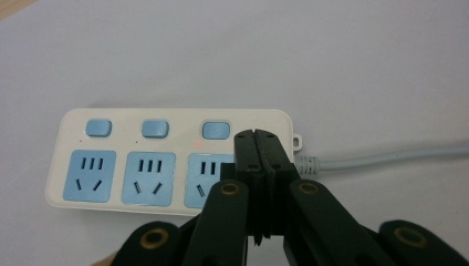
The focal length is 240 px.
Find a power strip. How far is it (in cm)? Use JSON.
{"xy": [138, 157], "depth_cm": 16.0}
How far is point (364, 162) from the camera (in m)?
0.173
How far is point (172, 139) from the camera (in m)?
0.162
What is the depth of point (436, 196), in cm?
16.4
